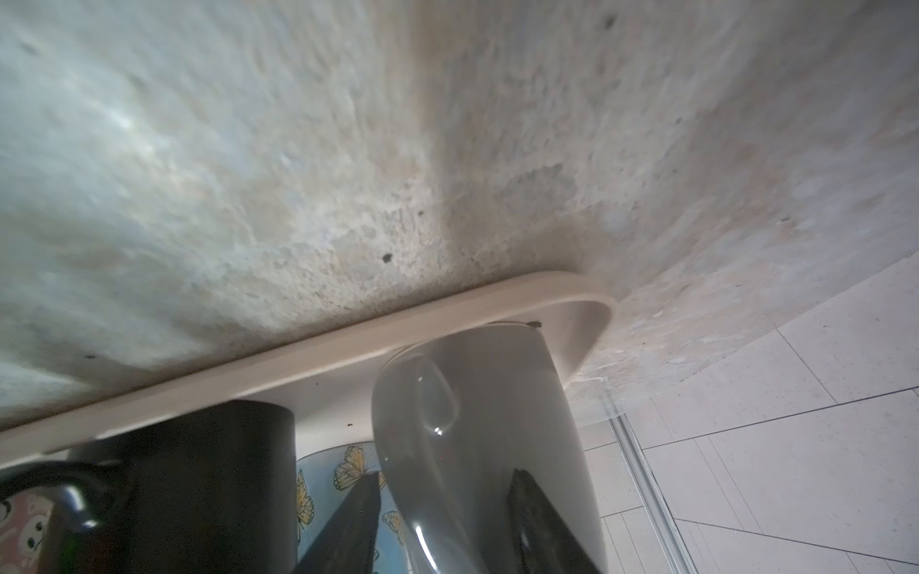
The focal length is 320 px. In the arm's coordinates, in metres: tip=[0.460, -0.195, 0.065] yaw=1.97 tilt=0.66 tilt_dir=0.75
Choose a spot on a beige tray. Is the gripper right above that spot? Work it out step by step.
Beige tray: at (273, 375)
Spot straight below the gripper: (405, 326)
Gap right in the image: about -0.040 m
Gap up in the image: about 0.013 m (as if seen from straight overhead; perspective puts the point's pixel below the landing spot)
Image right, in the arm's axes = (cos(yaw), sin(yaw)) = (cos(1.97), sin(1.97)) = (-0.389, 0.921)
Image up, in the arm's axes = (-sin(yaw), cos(yaw)) = (-0.921, -0.389)
Move = gap right * image right + gap up * image up = -0.040 * (-0.389, 0.921) + 0.013 * (-0.921, -0.389) = (0.004, -0.042) m
Goal = tip + move = (0.460, -0.195) + (0.004, -0.042) = (0.464, -0.237) m
Length of the move = sqrt(0.004^2 + (-0.042)^2) = 0.042 m
Lined up (within 0.02 m)? 0.042 >= 0.02, so no
